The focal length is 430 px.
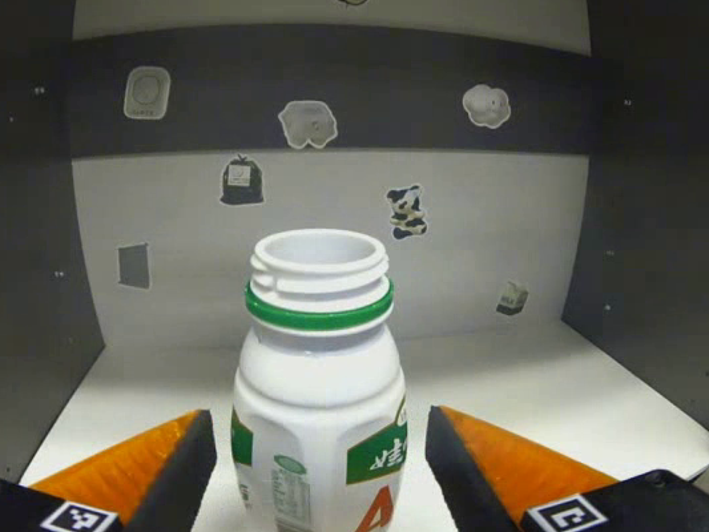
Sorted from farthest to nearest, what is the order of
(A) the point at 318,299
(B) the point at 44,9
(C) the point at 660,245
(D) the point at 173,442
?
1. (C) the point at 660,245
2. (B) the point at 44,9
3. (D) the point at 173,442
4. (A) the point at 318,299

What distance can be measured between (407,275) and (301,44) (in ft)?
0.802

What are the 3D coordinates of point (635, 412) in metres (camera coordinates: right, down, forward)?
(0.233, 0.144, 0.277)

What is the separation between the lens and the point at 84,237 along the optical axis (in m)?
0.314

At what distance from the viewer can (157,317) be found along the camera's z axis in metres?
0.355

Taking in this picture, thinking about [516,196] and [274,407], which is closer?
[274,407]

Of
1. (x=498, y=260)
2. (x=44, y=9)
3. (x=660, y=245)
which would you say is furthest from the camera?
(x=498, y=260)

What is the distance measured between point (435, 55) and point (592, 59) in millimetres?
180

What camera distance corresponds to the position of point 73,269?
0.988ft

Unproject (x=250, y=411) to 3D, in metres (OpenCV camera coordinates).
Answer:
(-0.027, 0.044, 0.105)

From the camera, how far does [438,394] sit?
13.06 inches

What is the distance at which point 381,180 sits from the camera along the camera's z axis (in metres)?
0.345

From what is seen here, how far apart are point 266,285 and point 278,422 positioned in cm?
4.1

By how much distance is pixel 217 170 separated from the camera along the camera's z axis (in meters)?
0.315

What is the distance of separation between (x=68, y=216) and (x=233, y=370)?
0.205 meters

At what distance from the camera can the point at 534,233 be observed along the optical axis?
39.6 centimetres

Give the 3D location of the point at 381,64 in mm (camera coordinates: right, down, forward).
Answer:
(24, -182, 306)

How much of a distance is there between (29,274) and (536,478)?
1.014 feet

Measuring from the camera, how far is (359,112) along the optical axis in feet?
1.045

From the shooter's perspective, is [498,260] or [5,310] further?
[498,260]

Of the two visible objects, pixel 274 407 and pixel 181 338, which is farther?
pixel 181 338

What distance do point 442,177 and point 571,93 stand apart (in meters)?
0.171

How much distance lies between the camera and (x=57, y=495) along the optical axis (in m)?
0.076
